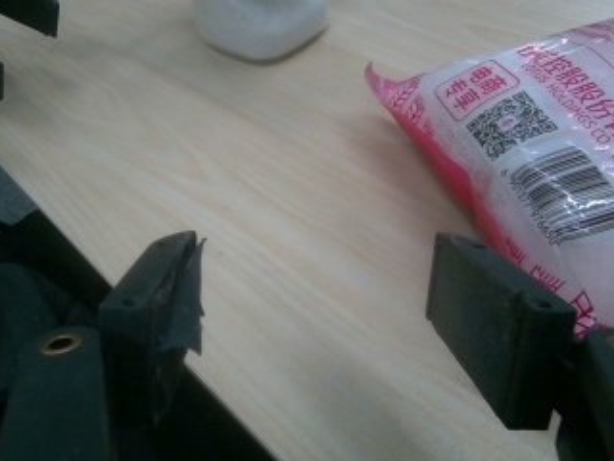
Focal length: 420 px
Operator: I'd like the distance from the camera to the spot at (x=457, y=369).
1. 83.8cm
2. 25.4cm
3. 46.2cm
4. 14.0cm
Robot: 4
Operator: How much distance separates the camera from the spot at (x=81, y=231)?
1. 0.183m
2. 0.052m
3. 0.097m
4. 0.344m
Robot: 1
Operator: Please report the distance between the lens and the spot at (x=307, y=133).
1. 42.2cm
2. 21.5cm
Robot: 2
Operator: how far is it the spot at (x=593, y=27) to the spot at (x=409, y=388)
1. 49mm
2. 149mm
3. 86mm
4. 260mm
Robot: 2
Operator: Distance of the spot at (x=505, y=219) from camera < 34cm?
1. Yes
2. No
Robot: 1
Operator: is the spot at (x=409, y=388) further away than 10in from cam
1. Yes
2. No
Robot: 2
